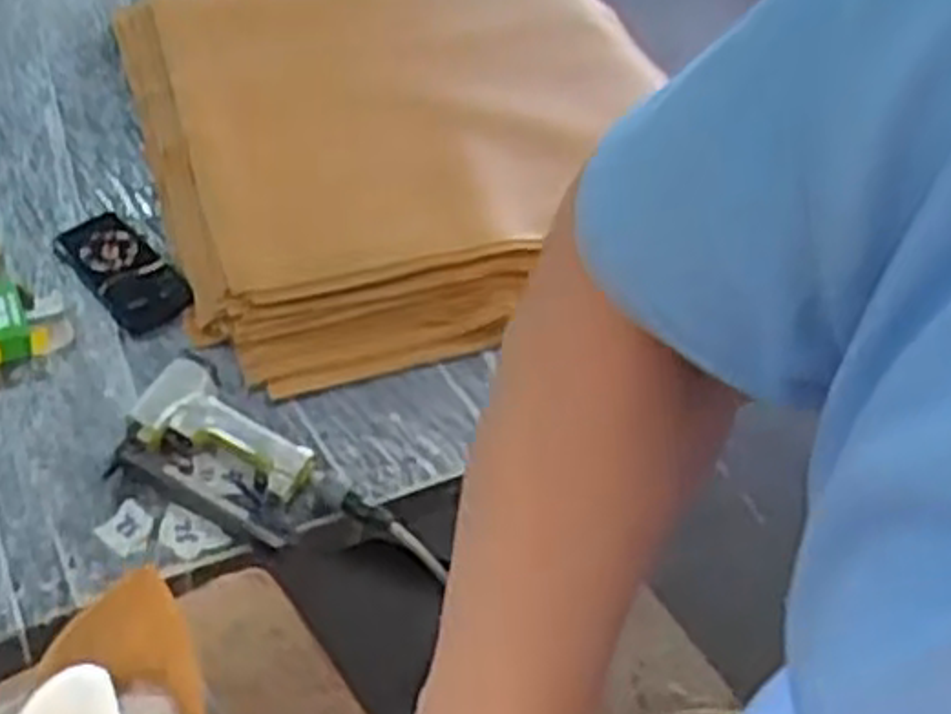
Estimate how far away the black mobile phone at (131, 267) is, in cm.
127.1
